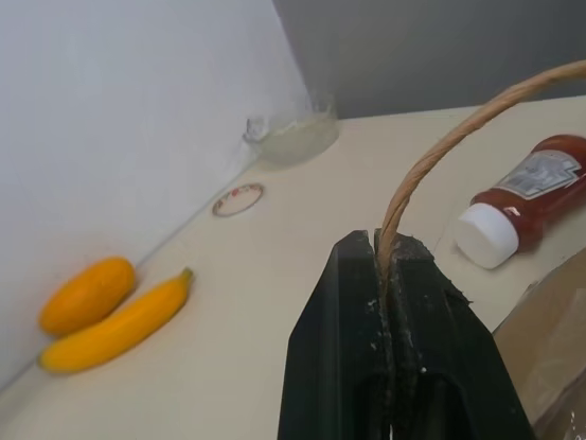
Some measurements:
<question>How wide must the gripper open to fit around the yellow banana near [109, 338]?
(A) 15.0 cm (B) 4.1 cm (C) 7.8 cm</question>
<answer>(B)</answer>
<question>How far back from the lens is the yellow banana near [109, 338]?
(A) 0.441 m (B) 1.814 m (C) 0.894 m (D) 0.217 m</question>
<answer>(A)</answer>
